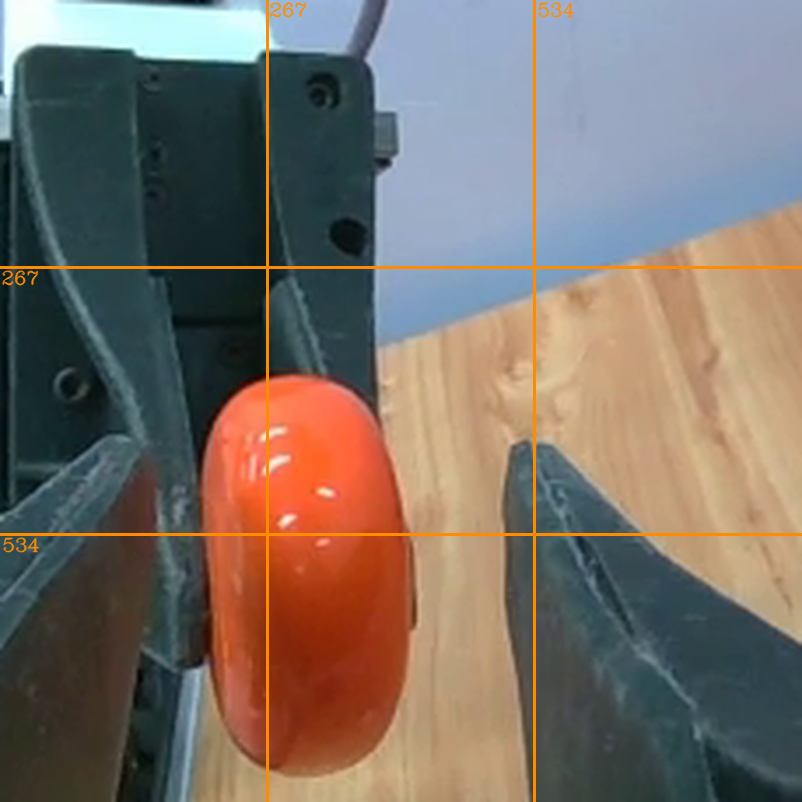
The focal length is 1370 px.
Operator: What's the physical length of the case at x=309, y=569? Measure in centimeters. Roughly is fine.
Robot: About 5 centimeters.
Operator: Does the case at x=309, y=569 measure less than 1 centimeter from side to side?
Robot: Nope.
